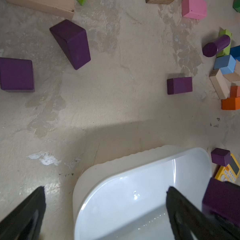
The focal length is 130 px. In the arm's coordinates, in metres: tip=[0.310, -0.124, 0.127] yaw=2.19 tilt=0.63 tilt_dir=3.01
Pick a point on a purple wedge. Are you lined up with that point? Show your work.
Purple wedge: pixel (73, 44)
Where the gripper would land, going straight down: (72, 152)
Offset right in the picture ~ -0.005 m
Offset up in the picture ~ 0.131 m
Picture right, in the arm's axes = (cos(yaw), sin(yaw)) = (cos(2.19), sin(2.19)) = (-0.580, 0.814)
Picture up, in the arm's axes = (-sin(yaw), cos(yaw)) = (-0.814, -0.580)
Move = offset right * picture right + offset up * picture up = -0.005 * (-0.580, 0.814) + 0.131 * (-0.814, -0.580) = (-0.104, -0.080) m
New position = tip + move = (0.310, -0.124) + (-0.104, -0.080) = (0.206, -0.204) m
Length of the move = sqrt((-0.104)**2 + (-0.080)**2) = 0.131 m
Lined up (within 0.02 m)? 0.131 >= 0.02, so no
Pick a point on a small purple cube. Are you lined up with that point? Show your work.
Small purple cube: pixel (220, 156)
Where the gripper would land, going straight down: (72, 152)
Offset right in the picture ~ 0.361 m
Offset up in the picture ~ -0.051 m
Picture right, in the arm's axes = (cos(yaw), sin(yaw)) = (cos(2.19), sin(2.19)) = (-0.580, 0.814)
Picture up, in the arm's axes = (-sin(yaw), cos(yaw)) = (-0.814, -0.580)
Move = offset right * picture right + offset up * picture up = 0.361 * (-0.580, 0.814) + (-0.051) * (-0.814, -0.580) = (-0.168, 0.323) m
New position = tip + move = (0.310, -0.124) + (-0.168, 0.323) = (0.142, 0.199) m
Length of the move = sqrt((-0.168)**2 + 0.323**2) = 0.364 m
Lined up (within 0.02 m)? 0.364 >= 0.02, so no
